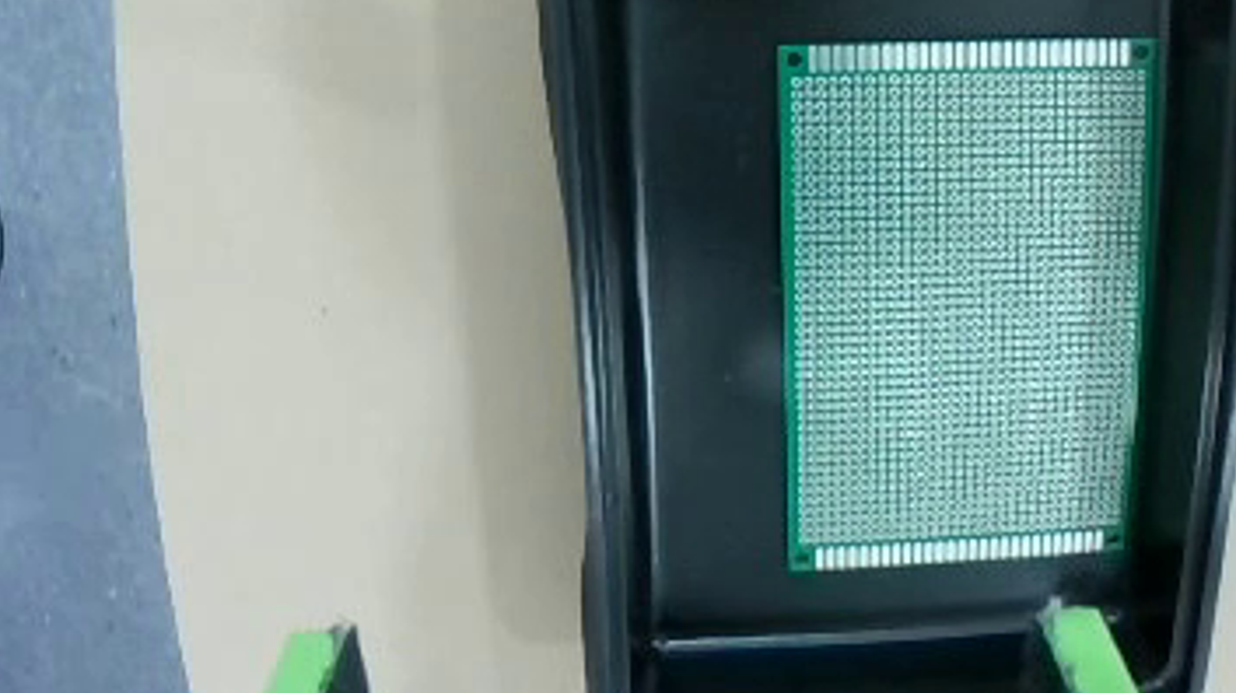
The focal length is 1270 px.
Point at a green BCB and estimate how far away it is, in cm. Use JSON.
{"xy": [961, 299], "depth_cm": 26.4}
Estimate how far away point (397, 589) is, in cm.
28.3
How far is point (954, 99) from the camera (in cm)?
25.1
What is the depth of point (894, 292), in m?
0.263
